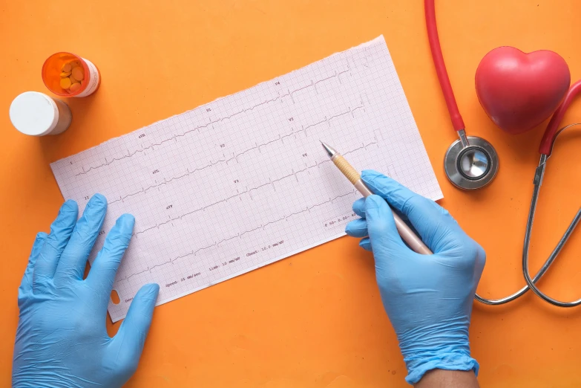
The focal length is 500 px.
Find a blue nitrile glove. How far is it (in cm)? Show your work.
Position in the image: (421, 277)
Opposite edges: (375, 172), (454, 369)
Apparent span = √((454 − 375)² + (369 − 172)²) = 212 px
Actual span ≈ 17.7 cm
Depth = focal length × actual span ÷ apparent span = 500 × 17.7 ÷ 212 = 41.7 cm
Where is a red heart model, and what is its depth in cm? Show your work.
Position in the image: (521, 87)
Opposite edges: (478, 97), (570, 75)
Apparent span = √((570 − 478)² + (97 − 75)²) = 95 px
Actual span ≈ 7.6 cm
Depth = focal length × actual span ÷ apparent span = 500 × 7.6 ÷ 95 = 40.0 cm
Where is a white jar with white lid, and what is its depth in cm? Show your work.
Position in the image: (39, 114)
Opposite edges: (10, 109), (71, 120)
Apparent span = √((71 − 10)² + (120 − 109)²) = 62 px
Actual span ≈ 5.4 cm
Depth = focal length × actual span ÷ apparent span = 500 × 5.4 ÷ 62 = 43.5 cm
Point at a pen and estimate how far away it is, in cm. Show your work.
Position in the image: (366, 192)
Opposite edges: (320, 143), (427, 254)
Apparent span = √((427 − 320)² + (254 − 143)²) = 154 px
Actual span ≈ 13.0 cm
Depth = focal length × actual span ÷ apparent span = 500 × 13.0 ÷ 154 = 42.2 cm
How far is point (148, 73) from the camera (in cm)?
46.8
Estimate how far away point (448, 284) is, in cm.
41.6
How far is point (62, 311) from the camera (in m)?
0.449
